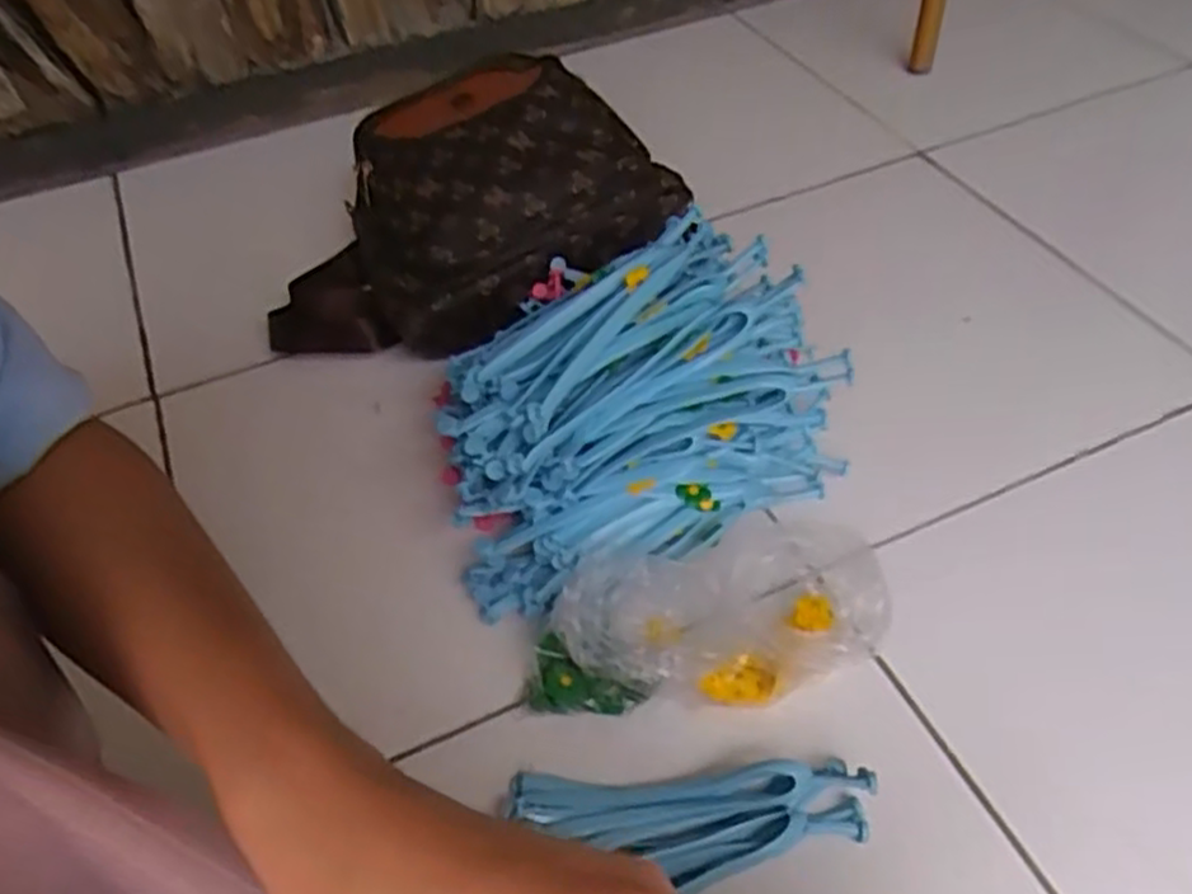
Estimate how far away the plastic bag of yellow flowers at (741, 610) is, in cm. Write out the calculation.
Opposite edges: (570, 657), (882, 574)
Physical size ~ 20.6 cm
Size in the image = sqrt((882 - 570)**2 + (657 - 574)**2) = 323 px
Focal length ~ 900 px
Depth = focal length * physical size / size in the image = 900 * 20.6 / 323 = 57.4 cm
